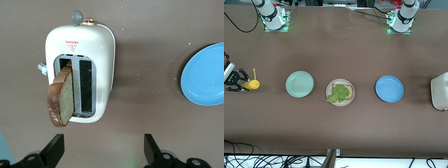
Give the depth of the spot at 102,42 relative to the camera.
A: 25.7 cm B: 47.1 cm C: 86.6 cm D: 159.0 cm
-> A
Give the depth of the bread slice at 63,96 relative to the camera.
A: 24.5 cm B: 12.0 cm
-> A
In the actual world, the spot at 211,30 is how far from the bread slice at 63,96?
A: 83.3 cm B: 41.4 cm
-> B
Work out how far the spot at 171,25 is from the camera's viewpoint.
A: 53.2 cm B: 76.6 cm C: 36.9 cm
-> C
depth from camera for the spot at 211,30
A: 16.7 cm B: 7.7 cm C: 36.6 cm D: 79.9 cm
-> C
Give me the depth of the spot at 214,23.
A: 66.4 cm B: 35.9 cm C: 19.4 cm D: 123.0 cm
-> B
Which one is closer to the lens, the spot at 14,112 or the spot at 73,13, in this image?
A: the spot at 73,13 B: the spot at 14,112
-> A
Please estimate how far the spot at 171,25 lies from the spot at 73,13.
A: 54.2 cm B: 26.2 cm
-> B
